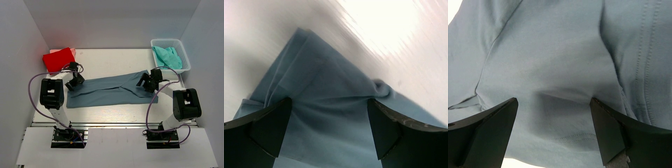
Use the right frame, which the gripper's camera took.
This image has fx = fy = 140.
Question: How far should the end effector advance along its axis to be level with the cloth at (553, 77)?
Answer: 2.1 centimetres

